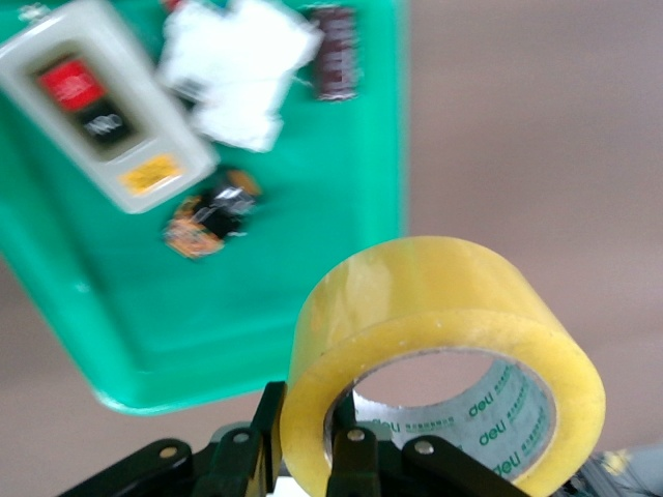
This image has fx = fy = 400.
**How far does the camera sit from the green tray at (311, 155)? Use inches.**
~11.1in

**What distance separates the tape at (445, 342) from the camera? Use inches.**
~4.5in

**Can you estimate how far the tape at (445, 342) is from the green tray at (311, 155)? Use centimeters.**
~19.9cm

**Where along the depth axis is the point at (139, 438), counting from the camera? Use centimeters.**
~41.1cm

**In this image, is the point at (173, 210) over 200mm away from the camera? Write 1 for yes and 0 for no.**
1

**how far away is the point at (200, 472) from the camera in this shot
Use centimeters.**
~10.9cm

